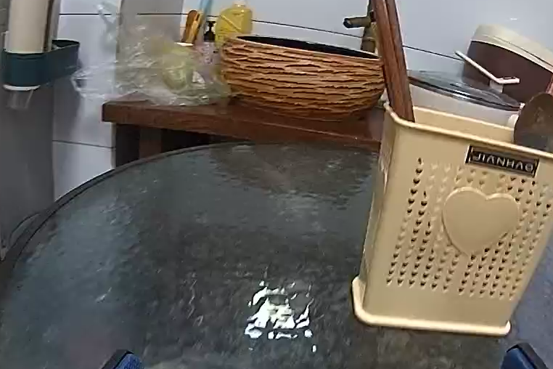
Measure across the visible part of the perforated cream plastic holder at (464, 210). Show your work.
True span ≈ 16.8 cm
Edges: (446, 331), (487, 122)
Span in pixels = √((487 - 446)² + (331 - 122)²) = 213 px
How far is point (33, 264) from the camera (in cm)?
31.6
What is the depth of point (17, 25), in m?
0.58
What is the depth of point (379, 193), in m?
0.31
